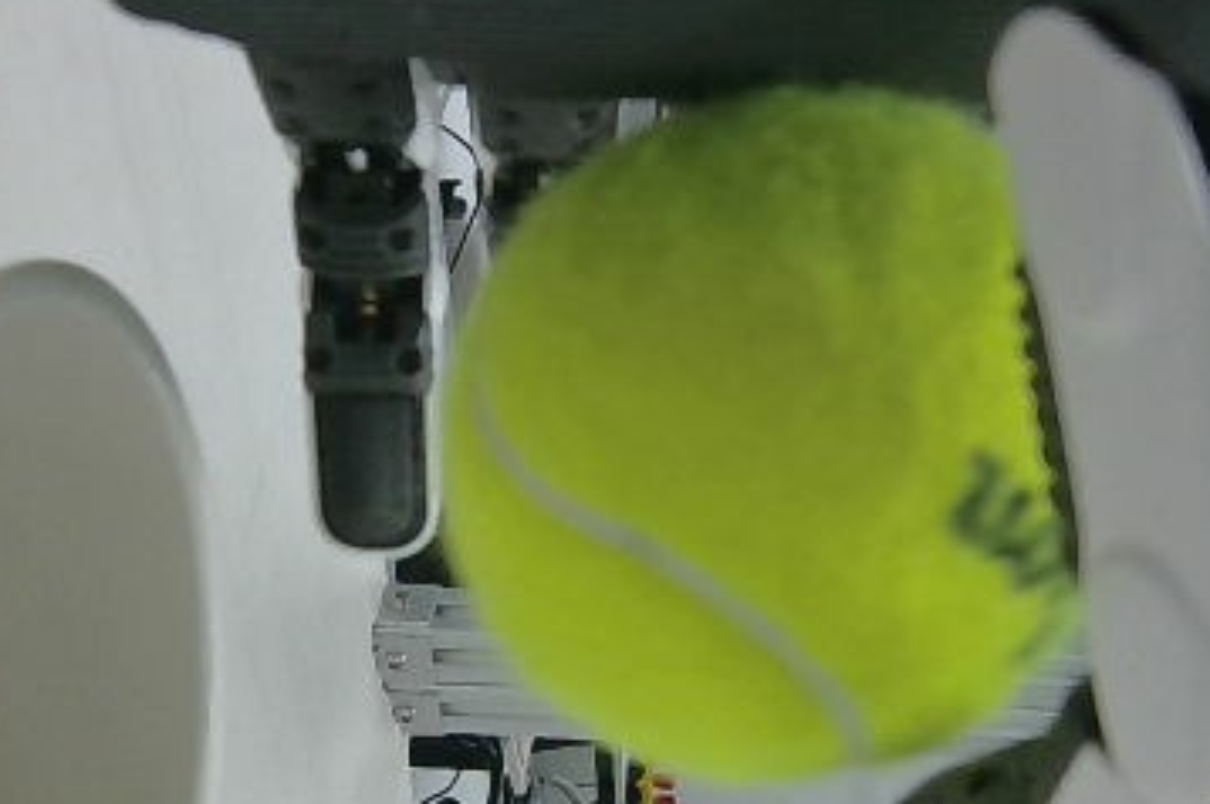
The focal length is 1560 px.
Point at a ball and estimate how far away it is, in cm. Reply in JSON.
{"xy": [758, 532], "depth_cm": 10.7}
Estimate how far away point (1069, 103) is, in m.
0.077
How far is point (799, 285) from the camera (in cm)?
10.4
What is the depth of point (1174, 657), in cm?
8.3
